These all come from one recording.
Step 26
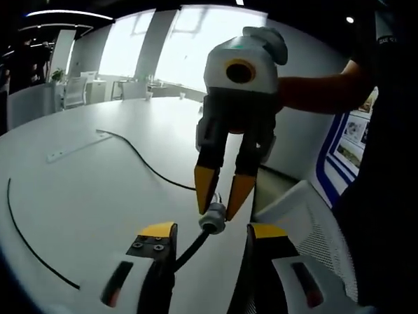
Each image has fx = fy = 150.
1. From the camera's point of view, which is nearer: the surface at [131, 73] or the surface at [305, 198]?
surface at [305, 198]
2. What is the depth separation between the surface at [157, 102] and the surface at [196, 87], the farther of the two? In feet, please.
3.6
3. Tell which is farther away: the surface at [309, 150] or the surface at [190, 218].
surface at [309, 150]
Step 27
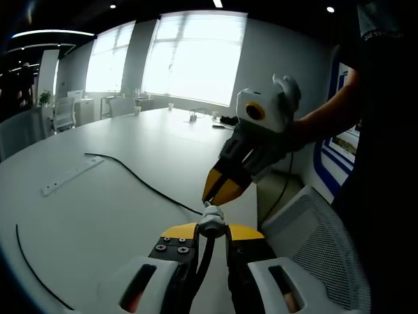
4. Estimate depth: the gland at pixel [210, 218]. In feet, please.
0.4
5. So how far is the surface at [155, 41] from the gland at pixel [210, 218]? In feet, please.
10.8
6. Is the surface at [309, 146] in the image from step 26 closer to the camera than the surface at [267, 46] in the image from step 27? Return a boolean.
false
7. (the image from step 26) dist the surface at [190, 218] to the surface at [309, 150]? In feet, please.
7.7
